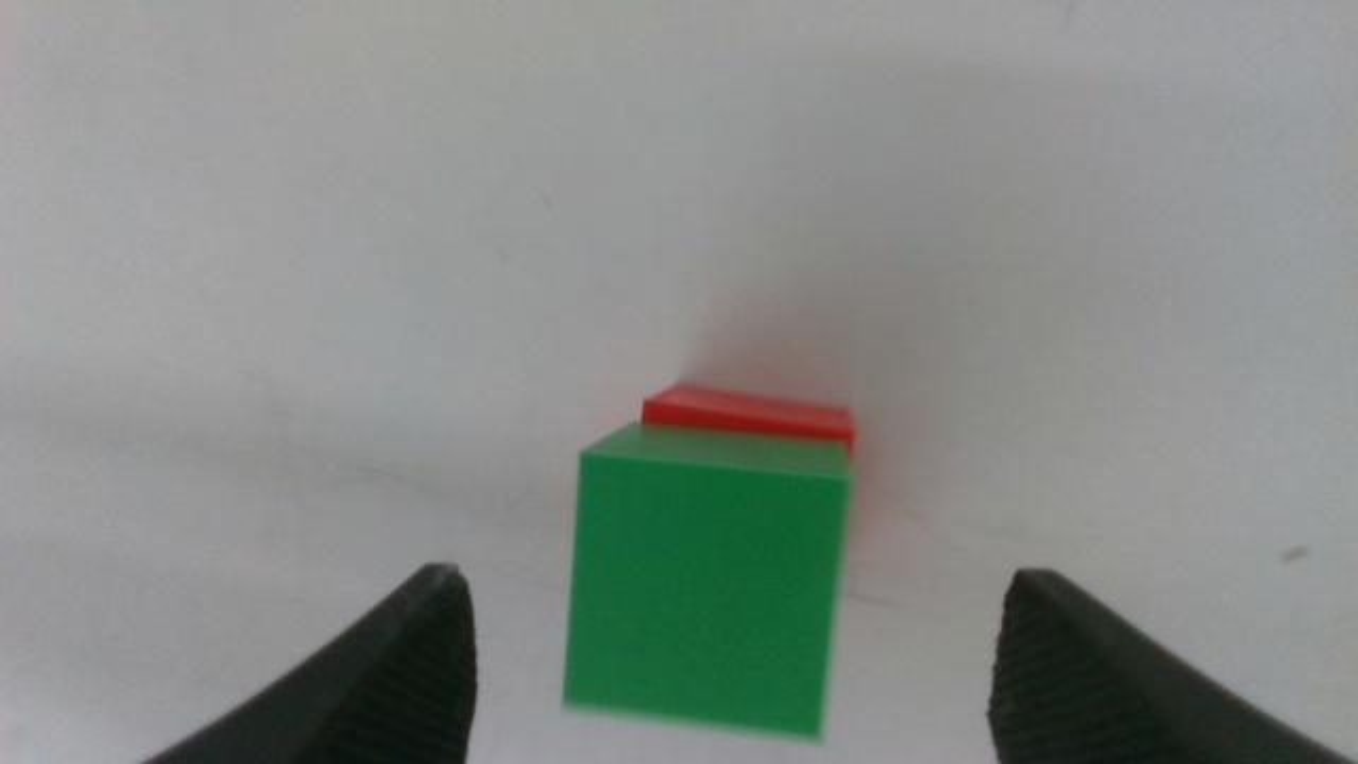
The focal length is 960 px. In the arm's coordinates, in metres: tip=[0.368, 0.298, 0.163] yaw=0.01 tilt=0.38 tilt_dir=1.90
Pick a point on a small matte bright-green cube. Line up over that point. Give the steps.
Small matte bright-green cube: pixel (709, 506)
Where the gripper would land: (744, 578)
Gap right in the image ~ -0.006 m
Gap up in the image ~ 0.013 m
Image right, in the arm's axes = (cos(yaw), sin(yaw)) = (cos(0.01), sin(0.01)) = (1.000, 0.010)
Image up, in the arm's axes = (-sin(yaw), cos(yaw)) = (-0.010, 1.000)
Move = gap right * image right + gap up * image up = -0.006 * (1.000, 0.010) + 0.013 * (-0.010, 1.000) = (-0.006, 0.013) m
Target = tip + move = (0.368, 0.298) + (-0.006, 0.013) = (0.362, 0.311) m
Length of the move = sqrt((-0.006)**2 + 0.013**2) = 0.014 m
Already lined up (within 0.02 m)? 0.014 < 0.02, so yes
